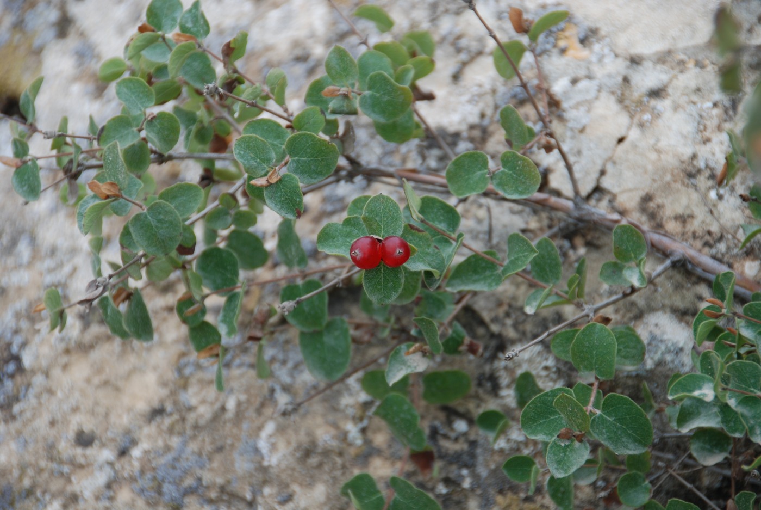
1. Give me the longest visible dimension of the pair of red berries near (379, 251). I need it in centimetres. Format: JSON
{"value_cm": 1.3}
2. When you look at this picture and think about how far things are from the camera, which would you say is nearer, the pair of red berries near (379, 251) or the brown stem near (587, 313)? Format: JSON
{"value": "pair of red berries"}
